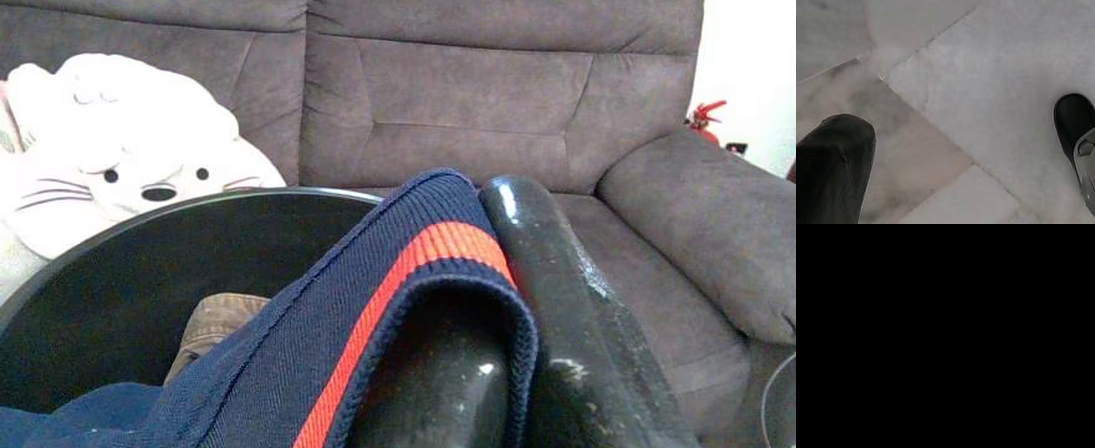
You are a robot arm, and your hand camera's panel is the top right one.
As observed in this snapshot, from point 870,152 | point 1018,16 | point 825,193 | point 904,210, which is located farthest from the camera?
point 904,210

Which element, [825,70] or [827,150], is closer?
[827,150]

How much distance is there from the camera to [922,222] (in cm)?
69.3

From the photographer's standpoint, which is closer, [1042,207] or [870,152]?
[870,152]

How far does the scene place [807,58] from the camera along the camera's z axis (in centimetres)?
71.6

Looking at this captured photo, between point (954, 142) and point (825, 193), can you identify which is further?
point (954, 142)

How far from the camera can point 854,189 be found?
0.09 meters

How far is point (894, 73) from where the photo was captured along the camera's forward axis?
67.5cm

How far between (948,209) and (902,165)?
0.12 m

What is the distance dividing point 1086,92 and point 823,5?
19.57 inches

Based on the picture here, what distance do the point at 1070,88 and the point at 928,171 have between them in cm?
29.0

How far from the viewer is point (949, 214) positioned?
678mm

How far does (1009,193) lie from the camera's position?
64.8 centimetres

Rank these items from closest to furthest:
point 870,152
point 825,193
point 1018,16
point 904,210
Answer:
point 825,193 → point 870,152 → point 1018,16 → point 904,210

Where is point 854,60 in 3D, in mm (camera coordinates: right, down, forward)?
(-167, -94, 692)

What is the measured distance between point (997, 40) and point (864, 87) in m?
0.26

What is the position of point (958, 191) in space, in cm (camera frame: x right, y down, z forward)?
(2.4, 14.4, 66.9)

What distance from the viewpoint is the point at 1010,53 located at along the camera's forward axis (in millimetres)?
624

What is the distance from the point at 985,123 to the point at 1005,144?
0.162 ft

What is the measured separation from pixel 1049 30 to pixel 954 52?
165mm

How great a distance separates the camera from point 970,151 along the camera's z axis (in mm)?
656

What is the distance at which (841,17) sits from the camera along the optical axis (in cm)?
69.0

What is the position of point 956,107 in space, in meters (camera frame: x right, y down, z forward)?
(0.020, -0.008, 0.654)
